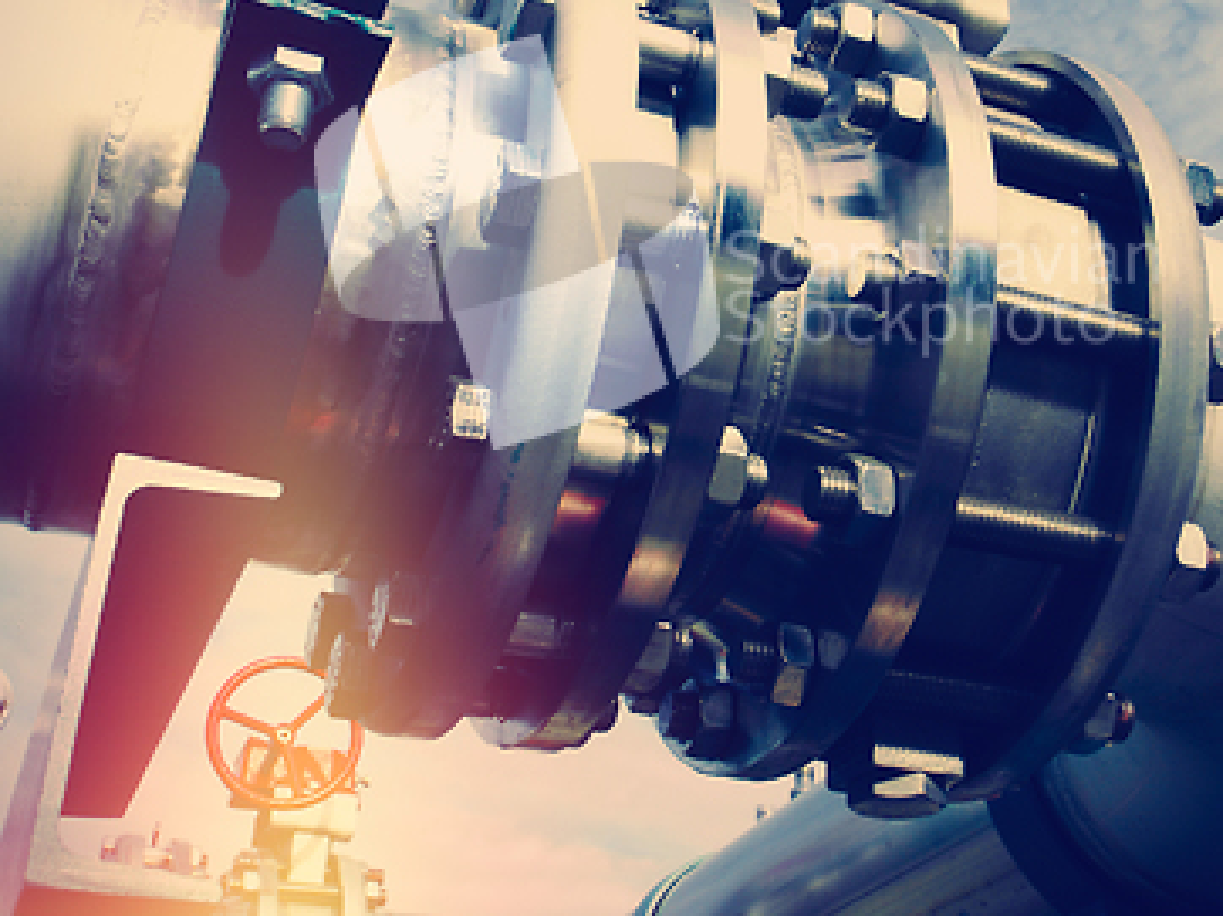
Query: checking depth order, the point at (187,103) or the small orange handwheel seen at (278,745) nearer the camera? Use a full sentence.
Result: For the point at (187,103) versus the small orange handwheel seen at (278,745), closer to the camera is the point at (187,103).
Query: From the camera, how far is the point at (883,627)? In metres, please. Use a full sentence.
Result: The point at (883,627) lies at roughly 1.53 m from the camera.
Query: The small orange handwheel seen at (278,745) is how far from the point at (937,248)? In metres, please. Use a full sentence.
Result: The actual distance between the point at (937,248) and the small orange handwheel seen at (278,745) is close to 2.03 m.
